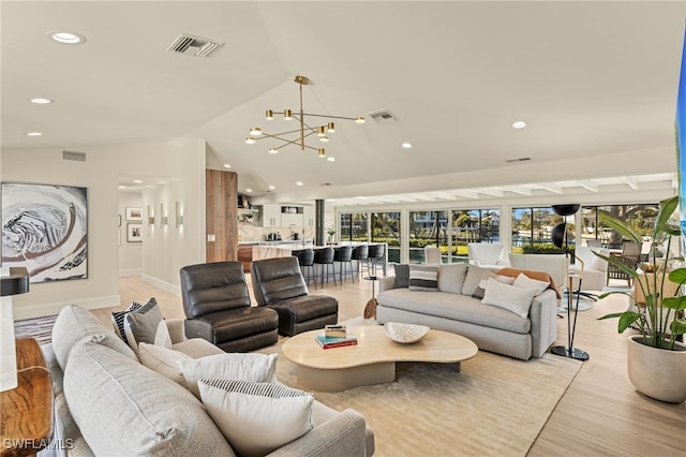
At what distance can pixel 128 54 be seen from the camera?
8.15ft

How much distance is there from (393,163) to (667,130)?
390cm

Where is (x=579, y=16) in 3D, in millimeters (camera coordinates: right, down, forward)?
(1370, -1227, 2043)

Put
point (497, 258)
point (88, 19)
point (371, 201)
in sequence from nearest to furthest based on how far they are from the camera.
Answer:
point (88, 19), point (497, 258), point (371, 201)

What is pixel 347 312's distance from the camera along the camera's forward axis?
5.83 meters

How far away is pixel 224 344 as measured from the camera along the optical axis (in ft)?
12.2

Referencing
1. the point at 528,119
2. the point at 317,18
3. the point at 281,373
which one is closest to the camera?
the point at 317,18

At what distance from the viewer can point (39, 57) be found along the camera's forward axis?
2.24 m

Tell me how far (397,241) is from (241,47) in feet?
31.6

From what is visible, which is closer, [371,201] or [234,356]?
[234,356]

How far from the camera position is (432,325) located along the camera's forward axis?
4.44 metres

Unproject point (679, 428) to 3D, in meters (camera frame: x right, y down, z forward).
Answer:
(2.40, 1.43, 2.52)

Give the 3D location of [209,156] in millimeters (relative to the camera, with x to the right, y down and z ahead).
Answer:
(-3258, -1766, 8602)

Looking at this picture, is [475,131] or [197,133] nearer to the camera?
[475,131]

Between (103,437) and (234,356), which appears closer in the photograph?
(103,437)

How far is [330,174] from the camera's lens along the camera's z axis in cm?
812

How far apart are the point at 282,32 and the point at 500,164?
4.40 meters

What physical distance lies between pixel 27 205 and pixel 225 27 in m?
4.85

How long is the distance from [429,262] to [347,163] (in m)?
3.29

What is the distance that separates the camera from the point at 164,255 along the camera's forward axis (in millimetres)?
7875

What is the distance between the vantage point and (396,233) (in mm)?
12078

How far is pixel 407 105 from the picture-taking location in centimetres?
492

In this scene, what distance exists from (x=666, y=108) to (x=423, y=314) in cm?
323
